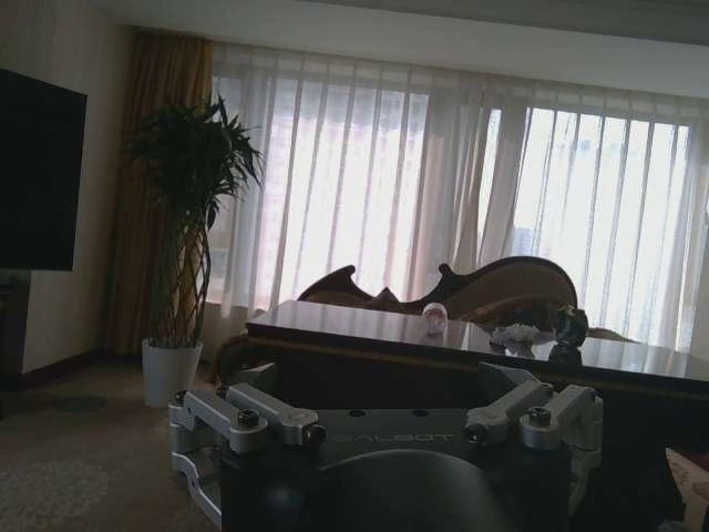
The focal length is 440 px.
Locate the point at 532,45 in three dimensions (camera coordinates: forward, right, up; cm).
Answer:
(243.3, 98.8, 126.3)

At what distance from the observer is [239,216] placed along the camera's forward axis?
10.392ft

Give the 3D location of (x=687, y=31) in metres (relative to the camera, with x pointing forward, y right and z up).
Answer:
(2.183, 1.662, 1.202)

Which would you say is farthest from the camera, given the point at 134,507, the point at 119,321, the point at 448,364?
the point at 119,321

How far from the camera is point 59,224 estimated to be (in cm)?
222.2

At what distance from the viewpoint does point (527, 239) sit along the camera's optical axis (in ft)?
10.369

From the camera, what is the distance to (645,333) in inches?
124.52

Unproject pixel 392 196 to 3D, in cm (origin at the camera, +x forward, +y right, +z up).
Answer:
(313.5, 26.2, 53.4)

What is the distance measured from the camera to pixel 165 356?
2.348 meters

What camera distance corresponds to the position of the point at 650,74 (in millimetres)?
2616

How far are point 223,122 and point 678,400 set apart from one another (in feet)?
7.929

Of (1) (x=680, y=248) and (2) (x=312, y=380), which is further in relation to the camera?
(1) (x=680, y=248)

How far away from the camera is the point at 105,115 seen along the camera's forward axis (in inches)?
109.41

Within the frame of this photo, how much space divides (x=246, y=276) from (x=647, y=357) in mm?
2597

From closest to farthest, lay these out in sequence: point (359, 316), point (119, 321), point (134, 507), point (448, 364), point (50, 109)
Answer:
1. point (448, 364)
2. point (359, 316)
3. point (134, 507)
4. point (50, 109)
5. point (119, 321)

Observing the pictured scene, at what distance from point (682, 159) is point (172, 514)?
3.774 m

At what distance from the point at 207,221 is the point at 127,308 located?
968 millimetres

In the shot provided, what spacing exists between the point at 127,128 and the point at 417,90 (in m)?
2.014

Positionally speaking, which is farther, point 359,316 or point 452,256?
point 452,256

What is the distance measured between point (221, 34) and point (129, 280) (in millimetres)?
1753

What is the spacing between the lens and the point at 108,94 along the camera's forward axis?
109.15 inches

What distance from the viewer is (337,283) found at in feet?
8.403

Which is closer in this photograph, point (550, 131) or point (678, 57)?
point (678, 57)
